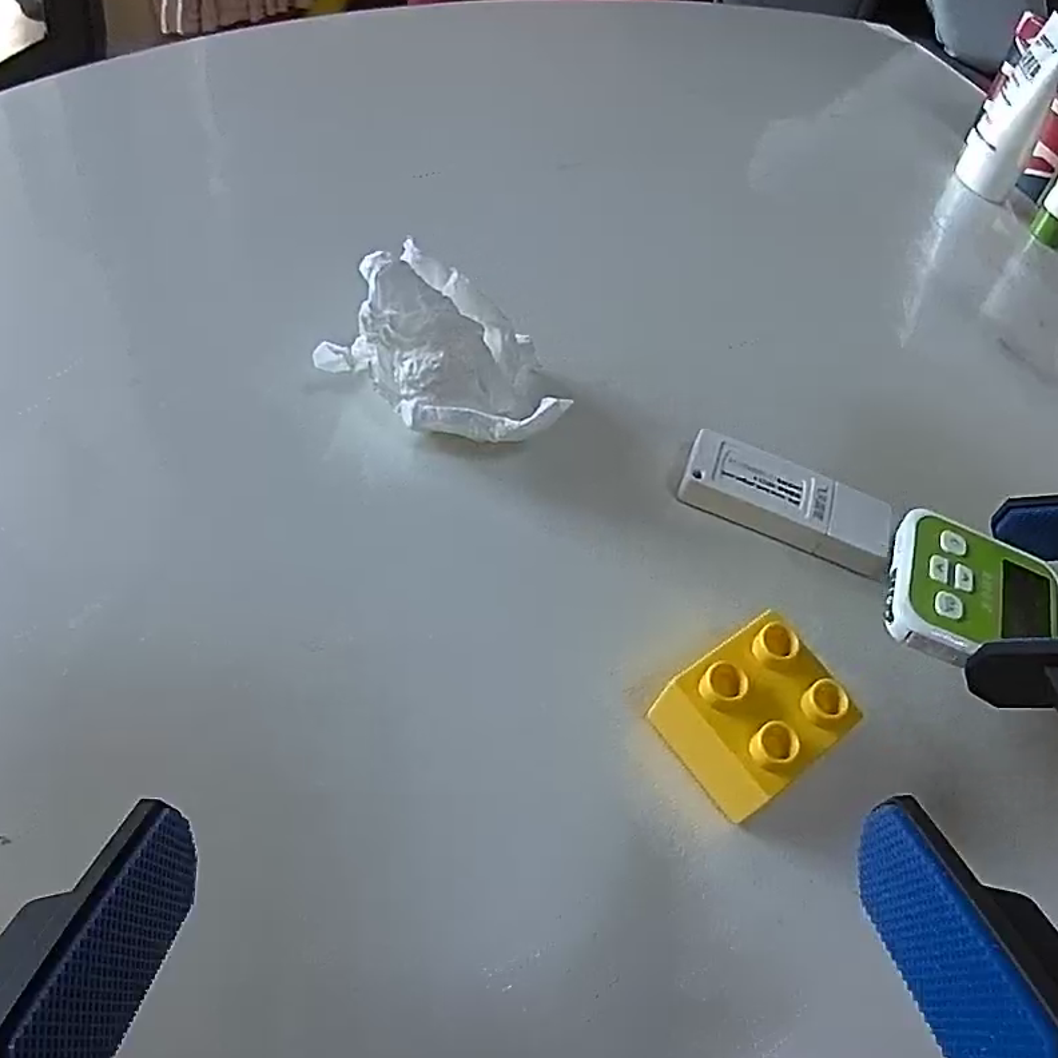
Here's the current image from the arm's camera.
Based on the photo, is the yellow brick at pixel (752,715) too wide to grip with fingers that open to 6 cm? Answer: No
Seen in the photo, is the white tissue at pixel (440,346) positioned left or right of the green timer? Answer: Left
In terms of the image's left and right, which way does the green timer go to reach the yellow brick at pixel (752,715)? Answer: Left
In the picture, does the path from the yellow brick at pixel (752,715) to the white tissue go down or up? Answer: Up
